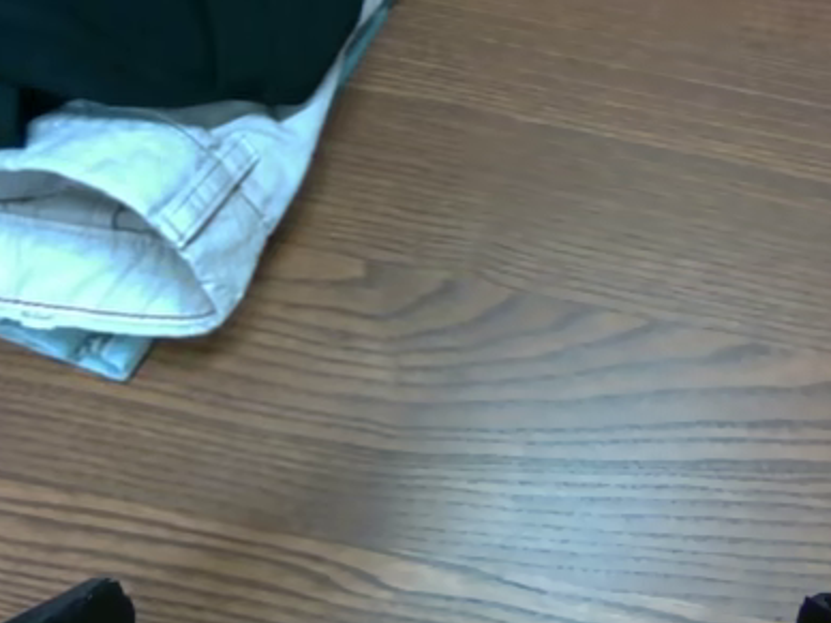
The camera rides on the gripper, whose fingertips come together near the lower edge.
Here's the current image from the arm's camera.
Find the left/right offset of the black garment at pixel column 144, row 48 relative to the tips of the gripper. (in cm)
Left: 10 cm.
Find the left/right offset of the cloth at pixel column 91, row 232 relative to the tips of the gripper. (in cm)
Left: 13 cm.
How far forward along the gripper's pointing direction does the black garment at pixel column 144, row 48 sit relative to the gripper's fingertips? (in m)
0.17 m.
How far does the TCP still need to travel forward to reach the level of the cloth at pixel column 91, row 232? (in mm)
174 mm.
